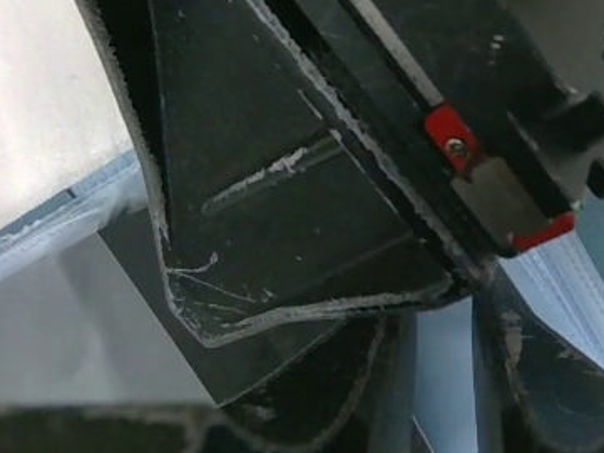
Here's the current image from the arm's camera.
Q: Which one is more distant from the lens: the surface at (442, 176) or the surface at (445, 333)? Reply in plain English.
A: For the surface at (442, 176) versus the surface at (445, 333), the deeper object is the surface at (445, 333).
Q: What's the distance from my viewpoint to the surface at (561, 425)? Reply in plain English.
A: From where the picture was taken, the surface at (561, 425) is about 6.7 centimetres away.
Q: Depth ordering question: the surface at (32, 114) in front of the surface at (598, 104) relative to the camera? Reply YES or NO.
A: NO
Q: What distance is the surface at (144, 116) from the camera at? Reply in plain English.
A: From where the picture was taken, the surface at (144, 116) is about 10.7 centimetres away.
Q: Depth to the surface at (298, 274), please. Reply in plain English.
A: The surface at (298, 274) has a depth from the camera of 10.8 centimetres.
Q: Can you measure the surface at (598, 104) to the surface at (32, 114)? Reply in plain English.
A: The actual distance between the surface at (598, 104) and the surface at (32, 114) is close to 13.1 centimetres.
